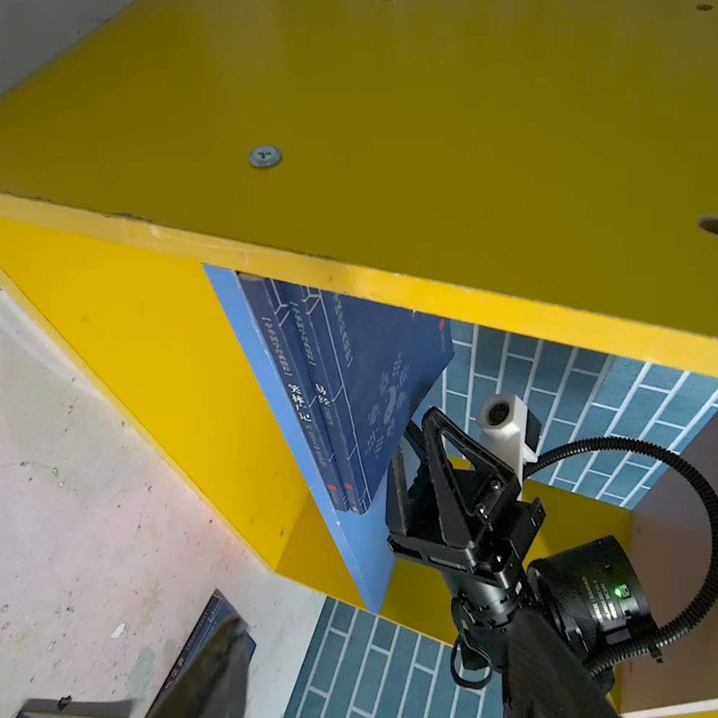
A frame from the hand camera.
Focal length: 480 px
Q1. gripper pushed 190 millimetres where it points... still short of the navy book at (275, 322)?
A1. No.

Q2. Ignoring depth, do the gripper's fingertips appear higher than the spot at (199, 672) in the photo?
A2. Yes.

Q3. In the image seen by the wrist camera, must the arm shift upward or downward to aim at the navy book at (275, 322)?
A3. up

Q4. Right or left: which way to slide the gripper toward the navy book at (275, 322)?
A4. left

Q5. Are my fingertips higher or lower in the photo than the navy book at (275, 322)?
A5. Lower.

